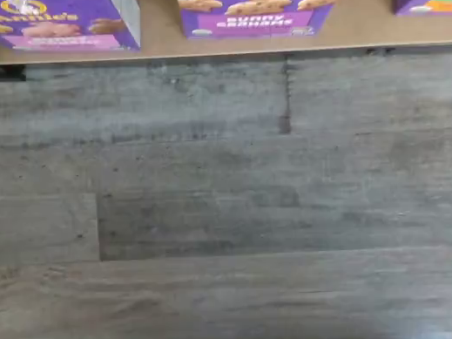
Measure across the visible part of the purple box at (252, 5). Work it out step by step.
True size ≈ 13.4 cm
Opposite edges: (179, 5), (332, 5)
Apparent size = 332 - 179 = 153 px
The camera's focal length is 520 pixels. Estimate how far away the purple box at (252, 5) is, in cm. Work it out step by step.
Distance from the camera = focal length * true size / apparent size = 520 * 13.4 / 153 = 45.5 cm
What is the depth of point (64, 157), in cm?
64.9
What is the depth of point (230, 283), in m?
0.634
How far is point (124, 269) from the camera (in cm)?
64.4
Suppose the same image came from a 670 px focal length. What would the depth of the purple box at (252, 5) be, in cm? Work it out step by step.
Distance from the camera = focal length * true size / apparent size = 670 * 13.4 / 153 = 58.7 cm
